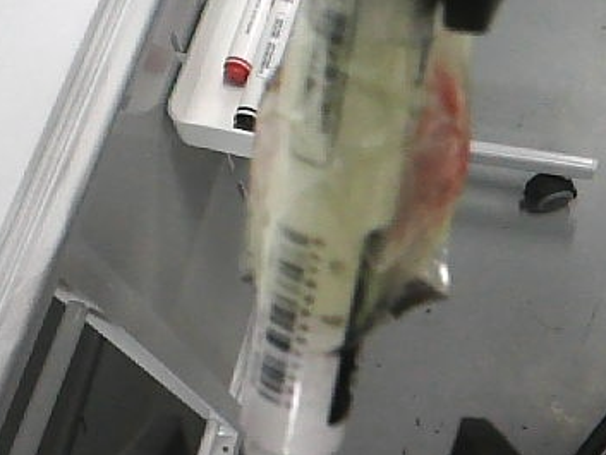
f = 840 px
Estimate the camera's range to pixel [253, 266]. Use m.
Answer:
around 0.112 m
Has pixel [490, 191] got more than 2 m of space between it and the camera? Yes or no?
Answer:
no
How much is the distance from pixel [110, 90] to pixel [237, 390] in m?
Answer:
around 0.392 m
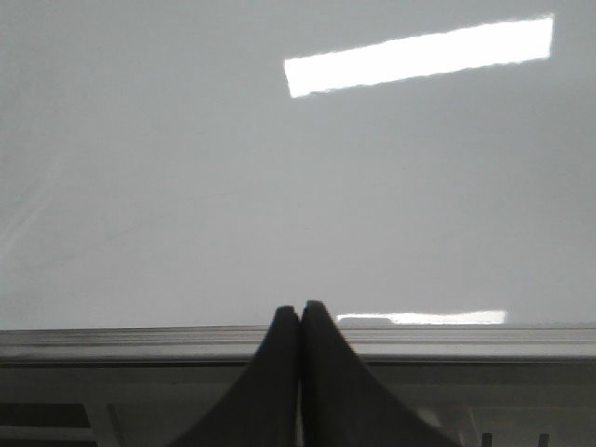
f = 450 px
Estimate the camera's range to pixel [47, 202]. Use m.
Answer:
around 0.332 m
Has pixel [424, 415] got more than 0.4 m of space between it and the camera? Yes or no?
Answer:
no
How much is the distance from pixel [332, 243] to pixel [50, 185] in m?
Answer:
around 0.211 m
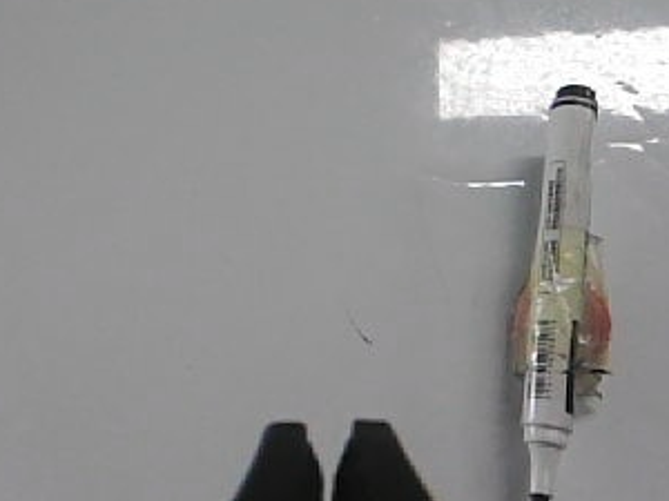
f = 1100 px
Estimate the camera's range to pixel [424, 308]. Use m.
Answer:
around 0.352 m
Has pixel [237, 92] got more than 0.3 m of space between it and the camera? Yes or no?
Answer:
yes
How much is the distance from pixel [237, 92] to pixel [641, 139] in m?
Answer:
around 0.140 m
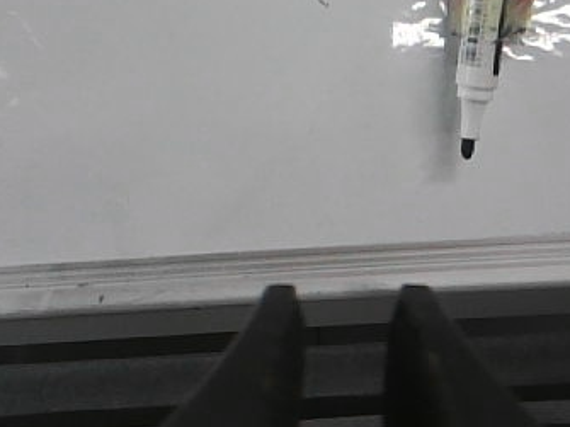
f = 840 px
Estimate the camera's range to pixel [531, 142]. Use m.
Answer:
around 0.302 m
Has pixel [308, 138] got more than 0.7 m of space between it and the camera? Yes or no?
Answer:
no
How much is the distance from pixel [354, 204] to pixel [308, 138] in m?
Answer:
around 0.030 m
